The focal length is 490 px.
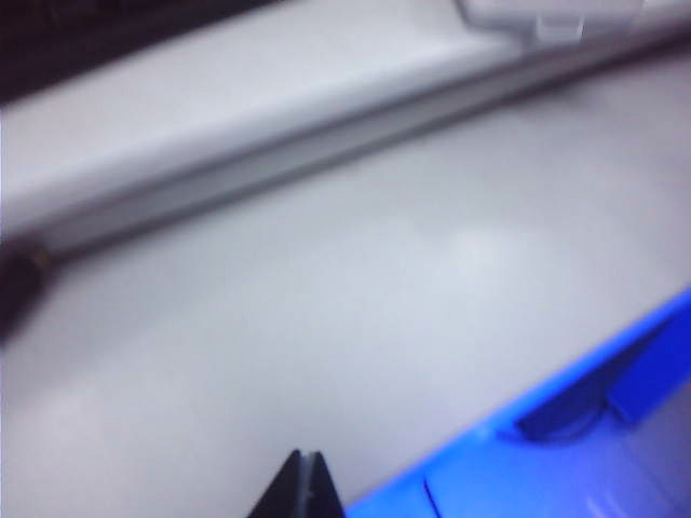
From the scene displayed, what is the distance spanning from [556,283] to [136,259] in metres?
0.186

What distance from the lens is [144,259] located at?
8.51 inches

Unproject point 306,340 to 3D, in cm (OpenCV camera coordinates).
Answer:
(-1.9, 3.2, 19.5)

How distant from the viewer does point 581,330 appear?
0.205m

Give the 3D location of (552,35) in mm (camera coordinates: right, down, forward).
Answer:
(98, -112, 245)

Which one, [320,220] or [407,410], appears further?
[320,220]

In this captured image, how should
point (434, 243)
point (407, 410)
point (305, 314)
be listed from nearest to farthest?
point (407, 410) → point (305, 314) → point (434, 243)

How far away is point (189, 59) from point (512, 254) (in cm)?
17.1

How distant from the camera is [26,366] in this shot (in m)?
0.182

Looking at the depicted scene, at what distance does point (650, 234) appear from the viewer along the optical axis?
0.243 metres

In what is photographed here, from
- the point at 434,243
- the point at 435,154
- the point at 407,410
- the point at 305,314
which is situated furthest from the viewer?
the point at 435,154

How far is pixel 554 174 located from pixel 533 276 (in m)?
0.078

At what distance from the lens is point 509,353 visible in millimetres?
196

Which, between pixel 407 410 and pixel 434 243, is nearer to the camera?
pixel 407 410

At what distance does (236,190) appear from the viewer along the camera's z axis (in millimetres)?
225

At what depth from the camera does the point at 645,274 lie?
8.89 inches

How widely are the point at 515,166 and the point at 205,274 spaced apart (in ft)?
0.573

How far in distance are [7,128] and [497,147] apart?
234 millimetres

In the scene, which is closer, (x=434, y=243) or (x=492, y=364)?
(x=492, y=364)

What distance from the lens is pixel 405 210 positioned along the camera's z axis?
0.245 m

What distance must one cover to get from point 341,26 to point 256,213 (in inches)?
4.12

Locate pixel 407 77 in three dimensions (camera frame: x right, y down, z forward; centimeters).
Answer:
(2.4, -8.5, 22.7)

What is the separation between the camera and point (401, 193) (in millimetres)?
253
